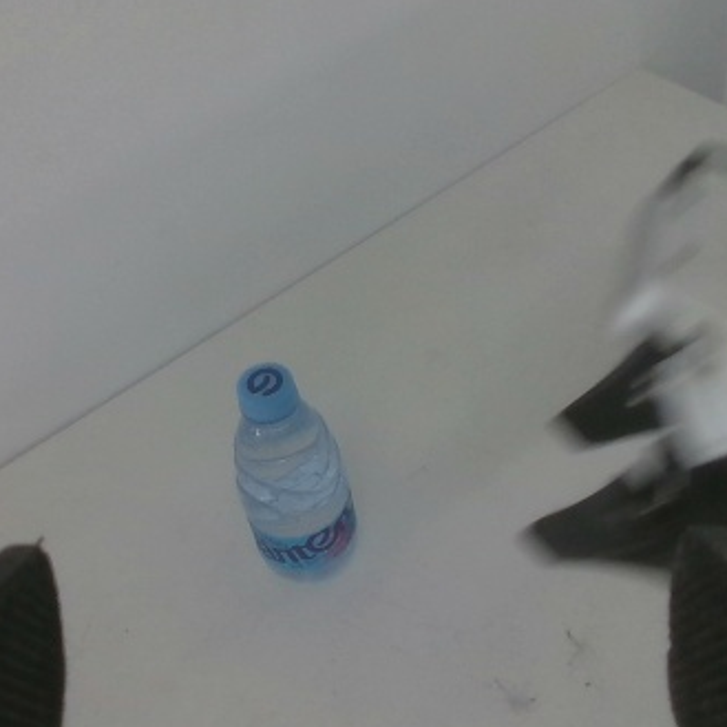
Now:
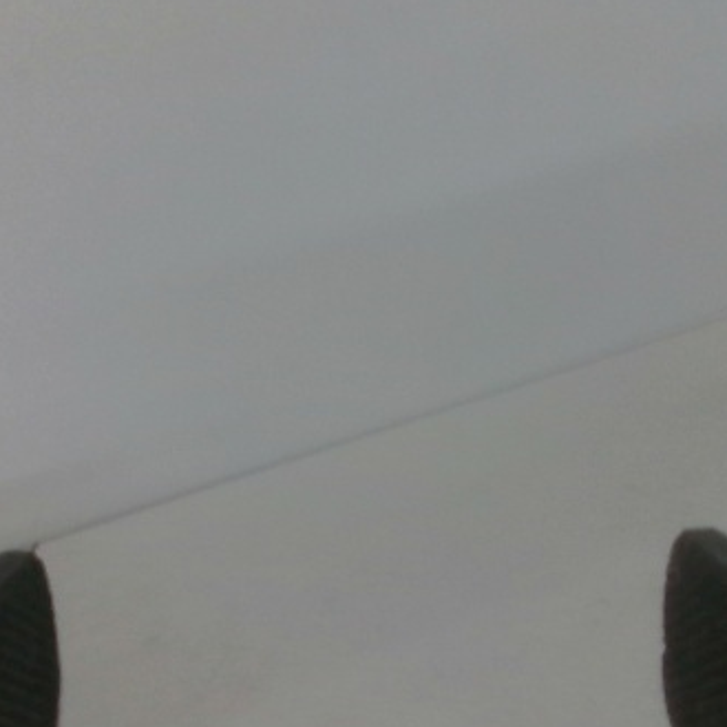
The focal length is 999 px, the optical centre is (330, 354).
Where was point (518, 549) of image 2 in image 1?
[343, 439]
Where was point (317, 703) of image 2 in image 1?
[189, 633]
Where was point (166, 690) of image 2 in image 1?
hidden
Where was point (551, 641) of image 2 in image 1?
[385, 521]
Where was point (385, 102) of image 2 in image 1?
[118, 44]
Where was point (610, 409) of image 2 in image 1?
[405, 278]
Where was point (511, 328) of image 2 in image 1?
[299, 221]
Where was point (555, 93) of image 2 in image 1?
out of view
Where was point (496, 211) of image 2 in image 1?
[257, 119]
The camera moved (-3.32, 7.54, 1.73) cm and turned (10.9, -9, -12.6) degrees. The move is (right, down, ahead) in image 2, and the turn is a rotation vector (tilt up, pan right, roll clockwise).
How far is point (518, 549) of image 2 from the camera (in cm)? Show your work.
In image 1: (343, 439)
Lens distortion: small
Without the rotation = (343, 439) rotated by (-10.9, 9, 12.6) degrees = (463, 656)
Shift in y = 656 − 549 = 107 px
Pixels from centre = 656 − 354 = 302 px
Depth = (focal length × move down − pixels from centre × move ahead) ÷ shift = (999 × 7.54 − 302 × 1.73) ÷ 107 = (7532.46 − 522.46) ÷ 107 = 7010 ÷ 107 = 65.5 cm
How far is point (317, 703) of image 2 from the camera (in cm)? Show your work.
In image 1: (189, 633)
Lens distortion: small
Without the rotation = (189, 633) rotated by (-10.9, 9, 12.6) degrees = (259, 821)
Shift in y = 821 − 703 = 118 px
Pixels from centre = 821 − 354 = 467 px
Depth = (focal length × move down − pixels from centre × move ahead) ÷ shift = (999 × 7.54 − 467 × 1.73) ÷ 118 = (7532.46 − 807.91) ÷ 118 = 6724.55 ÷ 118 = 57.0 cm
